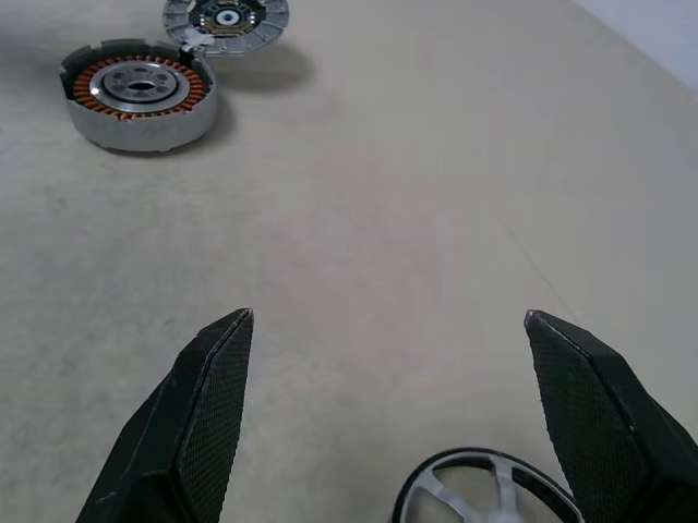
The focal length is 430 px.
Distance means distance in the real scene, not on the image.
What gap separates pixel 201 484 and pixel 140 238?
6.79 inches

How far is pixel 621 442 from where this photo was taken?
0.07 metres

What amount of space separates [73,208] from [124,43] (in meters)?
0.13

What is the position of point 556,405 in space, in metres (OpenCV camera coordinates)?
(0.044, 0.030, 0.088)

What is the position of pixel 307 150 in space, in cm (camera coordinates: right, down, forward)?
(-2.3, -7.1, 27.5)

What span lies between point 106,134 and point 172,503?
0.763ft

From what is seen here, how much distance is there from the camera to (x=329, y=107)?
1.009ft

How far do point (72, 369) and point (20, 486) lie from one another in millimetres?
41

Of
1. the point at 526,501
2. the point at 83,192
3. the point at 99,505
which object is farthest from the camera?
the point at 83,192

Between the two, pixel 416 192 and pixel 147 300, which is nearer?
pixel 147 300

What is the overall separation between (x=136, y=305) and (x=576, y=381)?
17.4 centimetres

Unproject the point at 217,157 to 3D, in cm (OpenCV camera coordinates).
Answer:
(-7.6, -6.3, 26.1)

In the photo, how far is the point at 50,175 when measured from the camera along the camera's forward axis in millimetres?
231

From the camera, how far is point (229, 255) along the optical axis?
0.707 ft

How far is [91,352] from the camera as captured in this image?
17.3 centimetres

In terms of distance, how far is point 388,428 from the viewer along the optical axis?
16.9 centimetres

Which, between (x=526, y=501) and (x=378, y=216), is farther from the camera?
(x=378, y=216)

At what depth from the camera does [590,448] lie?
0.07 m

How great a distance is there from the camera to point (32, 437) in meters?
0.15

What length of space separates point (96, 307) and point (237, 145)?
0.13 m

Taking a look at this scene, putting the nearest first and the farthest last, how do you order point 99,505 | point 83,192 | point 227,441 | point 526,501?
1. point 99,505
2. point 227,441
3. point 526,501
4. point 83,192

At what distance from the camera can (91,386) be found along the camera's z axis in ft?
0.54

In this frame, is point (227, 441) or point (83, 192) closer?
point (227, 441)
